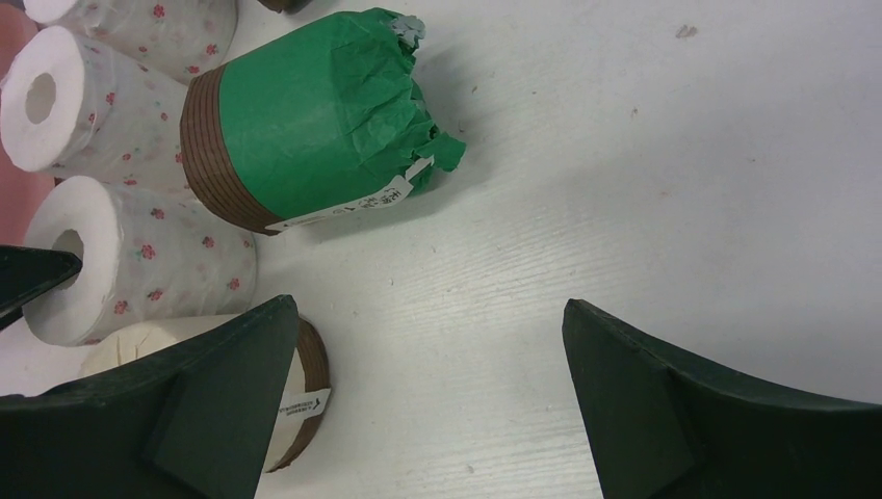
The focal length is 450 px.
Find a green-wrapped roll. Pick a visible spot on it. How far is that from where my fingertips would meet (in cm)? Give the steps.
Where the fingertips would meet: pixel (428, 304), depth ≈ 14.9 cm
Green-wrapped roll: pixel (313, 139), depth ≈ 24.3 cm
Forward = object depth - fingertip depth = 24.3 - 14.9 = 9.4 cm
Right of the fingertips ≈ -6.4 cm
Down from the fingertips ≈ -7.7 cm
Straight-line distance = √(forward² + right² + down²) = √(9.4² + (-6.4)² + (-7.7)²) = 13.7 cm
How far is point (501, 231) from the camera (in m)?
0.29
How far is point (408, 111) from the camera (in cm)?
24.2
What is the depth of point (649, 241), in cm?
25.6
